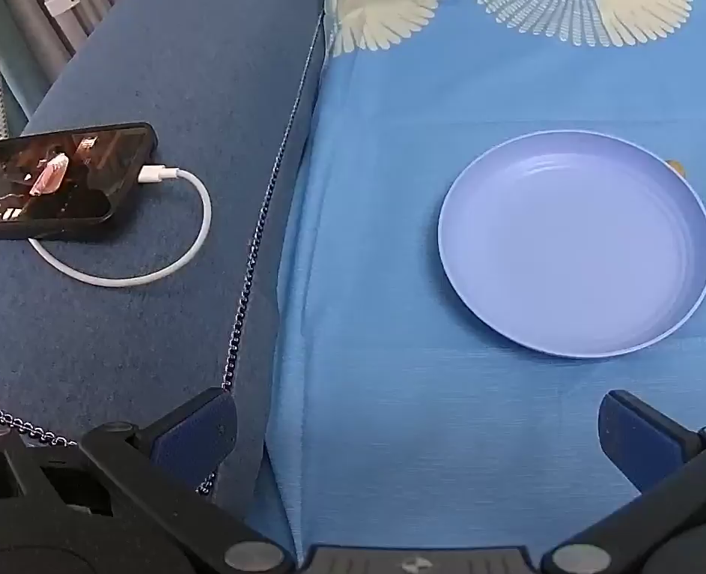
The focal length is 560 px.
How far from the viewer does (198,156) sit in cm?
33.9

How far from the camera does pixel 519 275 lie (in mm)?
373

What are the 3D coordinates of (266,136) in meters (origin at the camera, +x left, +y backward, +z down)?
(0.070, -0.426, -0.118)

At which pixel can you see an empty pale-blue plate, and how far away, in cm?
(577,246), 37.5 cm

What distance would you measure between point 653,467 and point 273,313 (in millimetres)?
316

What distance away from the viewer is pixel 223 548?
0.212 feet

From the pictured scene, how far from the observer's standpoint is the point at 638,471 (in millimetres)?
106

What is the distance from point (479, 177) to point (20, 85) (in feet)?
2.321

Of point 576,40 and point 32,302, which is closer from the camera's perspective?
point 32,302

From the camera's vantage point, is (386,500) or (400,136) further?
(400,136)

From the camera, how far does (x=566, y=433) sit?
0.314 metres

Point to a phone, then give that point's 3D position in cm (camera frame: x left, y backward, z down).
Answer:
[44,181], at (18.3, -28.7, -5.8)

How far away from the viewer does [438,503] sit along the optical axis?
311 mm

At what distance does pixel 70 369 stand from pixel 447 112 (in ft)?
1.256

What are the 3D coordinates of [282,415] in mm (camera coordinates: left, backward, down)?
(46, -348, 82)

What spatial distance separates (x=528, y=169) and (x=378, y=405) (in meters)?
0.216

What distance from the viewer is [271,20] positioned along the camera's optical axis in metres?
0.447

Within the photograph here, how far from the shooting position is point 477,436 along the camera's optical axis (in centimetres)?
32.9
